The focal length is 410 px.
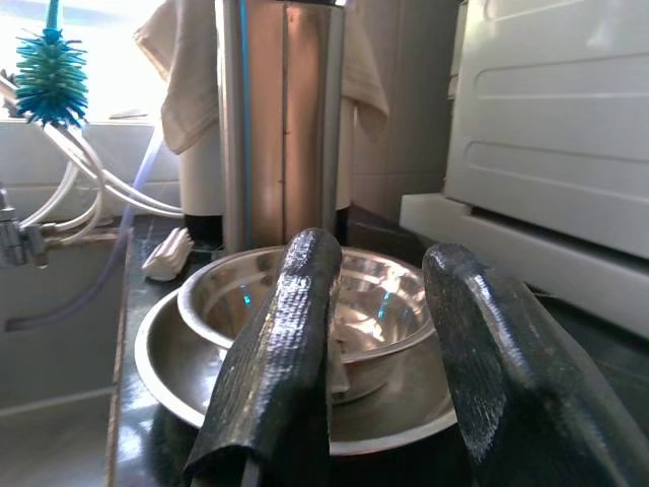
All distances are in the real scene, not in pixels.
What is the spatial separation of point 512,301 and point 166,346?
0.20 metres

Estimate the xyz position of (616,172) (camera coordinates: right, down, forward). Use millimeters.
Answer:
(260, -57, 363)

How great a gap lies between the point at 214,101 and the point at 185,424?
1.084 feet

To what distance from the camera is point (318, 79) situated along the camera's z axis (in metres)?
0.35

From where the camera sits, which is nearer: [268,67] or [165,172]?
[268,67]

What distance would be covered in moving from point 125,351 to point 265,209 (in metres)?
0.17

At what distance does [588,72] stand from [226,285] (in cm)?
37.6

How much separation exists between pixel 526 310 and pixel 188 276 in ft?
1.14

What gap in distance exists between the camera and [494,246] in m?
0.48

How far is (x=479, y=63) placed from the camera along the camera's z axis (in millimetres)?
482

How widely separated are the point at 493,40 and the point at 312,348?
0.51 metres

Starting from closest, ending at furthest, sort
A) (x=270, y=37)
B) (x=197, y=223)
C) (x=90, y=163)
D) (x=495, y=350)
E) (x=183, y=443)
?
(x=495, y=350)
(x=183, y=443)
(x=270, y=37)
(x=90, y=163)
(x=197, y=223)

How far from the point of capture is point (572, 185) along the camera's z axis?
39.8 cm

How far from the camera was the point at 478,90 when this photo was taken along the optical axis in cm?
48.8

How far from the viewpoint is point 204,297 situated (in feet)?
0.79

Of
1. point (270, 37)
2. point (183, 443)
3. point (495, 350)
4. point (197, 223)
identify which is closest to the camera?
point (495, 350)

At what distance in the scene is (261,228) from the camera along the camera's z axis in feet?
1.25

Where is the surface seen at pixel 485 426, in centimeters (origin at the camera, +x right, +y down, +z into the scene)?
(2.5, 3.0, 6.4)

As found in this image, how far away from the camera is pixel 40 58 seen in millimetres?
362

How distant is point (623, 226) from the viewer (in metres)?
0.36

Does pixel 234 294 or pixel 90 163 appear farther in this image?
pixel 90 163

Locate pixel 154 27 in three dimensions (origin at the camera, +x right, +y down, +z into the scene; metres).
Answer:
(-0.177, -0.215, 0.416)

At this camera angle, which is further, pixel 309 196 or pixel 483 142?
pixel 483 142
